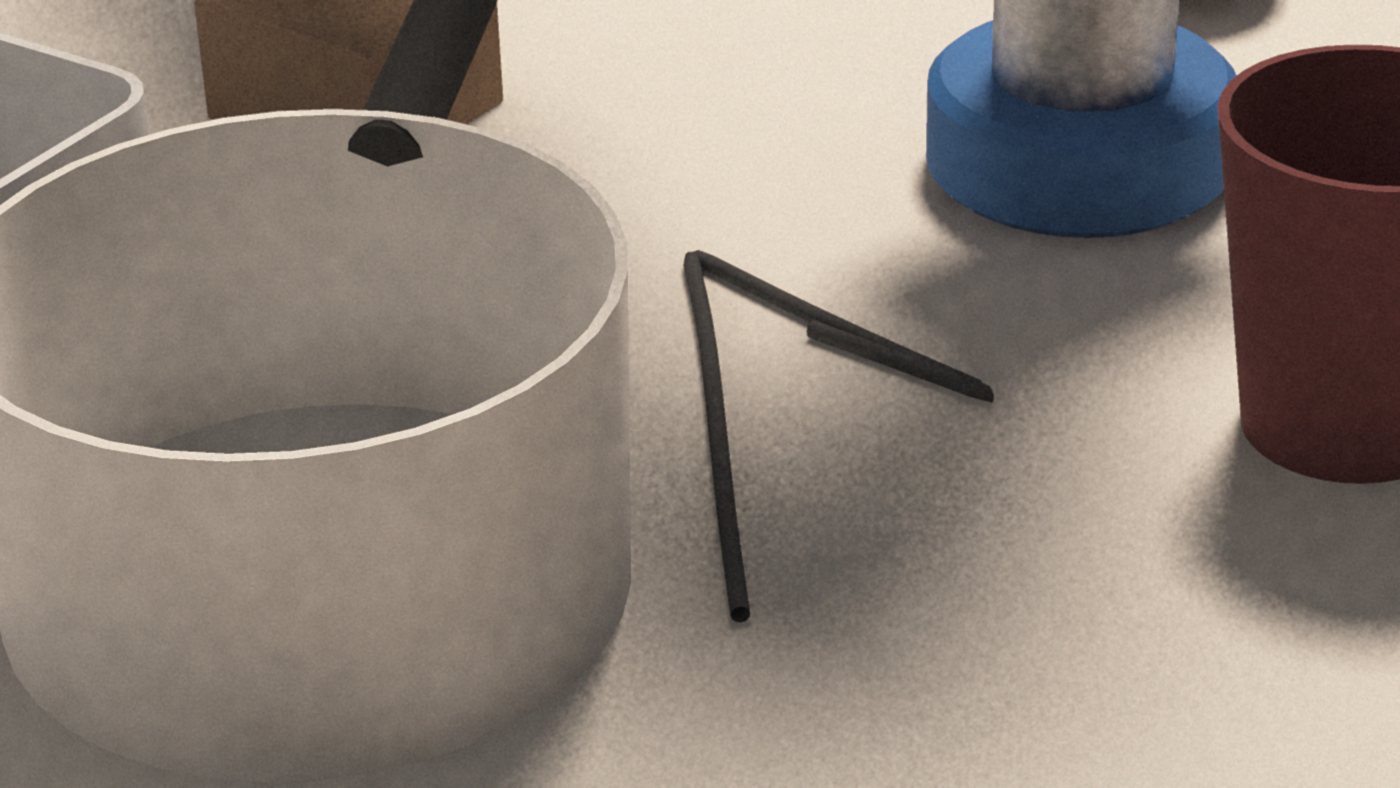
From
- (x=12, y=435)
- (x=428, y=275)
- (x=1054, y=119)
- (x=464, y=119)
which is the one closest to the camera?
(x=12, y=435)

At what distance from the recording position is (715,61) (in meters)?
1.09

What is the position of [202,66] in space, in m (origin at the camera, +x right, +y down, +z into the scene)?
(-0.164, -0.108, 1.048)

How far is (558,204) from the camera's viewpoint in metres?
0.83

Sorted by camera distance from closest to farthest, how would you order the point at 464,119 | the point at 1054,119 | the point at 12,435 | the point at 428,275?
the point at 12,435, the point at 428,275, the point at 1054,119, the point at 464,119

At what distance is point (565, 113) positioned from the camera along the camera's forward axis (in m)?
1.06

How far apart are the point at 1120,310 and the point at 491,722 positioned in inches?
10.32

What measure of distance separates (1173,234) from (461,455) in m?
0.33

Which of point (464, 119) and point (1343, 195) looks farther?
point (464, 119)

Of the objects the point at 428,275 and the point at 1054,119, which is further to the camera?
the point at 1054,119

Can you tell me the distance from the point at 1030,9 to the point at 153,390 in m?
0.29

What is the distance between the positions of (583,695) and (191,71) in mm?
378

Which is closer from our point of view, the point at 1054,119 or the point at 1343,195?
the point at 1343,195

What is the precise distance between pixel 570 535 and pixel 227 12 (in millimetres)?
323

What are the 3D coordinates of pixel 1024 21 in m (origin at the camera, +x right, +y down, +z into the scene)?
(0.099, -0.113, 0.968)

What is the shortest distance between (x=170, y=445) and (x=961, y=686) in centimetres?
23.9

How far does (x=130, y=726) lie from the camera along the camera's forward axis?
770mm

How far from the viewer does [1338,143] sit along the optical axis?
879 millimetres

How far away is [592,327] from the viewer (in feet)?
2.49

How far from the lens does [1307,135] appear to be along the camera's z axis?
2.876ft

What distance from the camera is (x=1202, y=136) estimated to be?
970 mm

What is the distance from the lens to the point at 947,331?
0.94m

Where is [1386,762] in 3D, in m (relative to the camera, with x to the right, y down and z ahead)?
(0.165, 0.089, 0.764)
